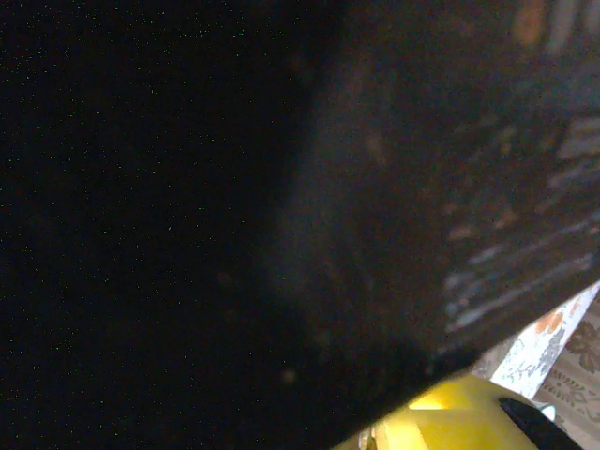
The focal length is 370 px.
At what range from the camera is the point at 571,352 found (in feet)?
1.65

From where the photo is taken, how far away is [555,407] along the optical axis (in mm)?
493

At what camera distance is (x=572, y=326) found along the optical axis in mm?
448

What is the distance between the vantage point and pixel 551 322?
1.286 feet

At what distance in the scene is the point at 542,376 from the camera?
45.9cm

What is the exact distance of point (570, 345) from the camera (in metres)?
0.50
